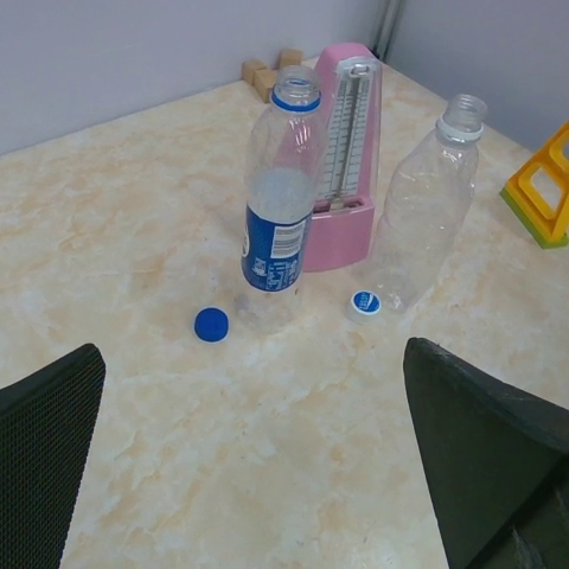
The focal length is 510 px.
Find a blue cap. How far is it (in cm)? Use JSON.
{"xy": [213, 320], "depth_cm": 45.8}
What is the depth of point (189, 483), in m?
0.38
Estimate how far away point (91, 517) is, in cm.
35.4
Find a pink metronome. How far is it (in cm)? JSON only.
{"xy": [349, 70], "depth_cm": 40.0}
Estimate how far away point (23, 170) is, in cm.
58.2
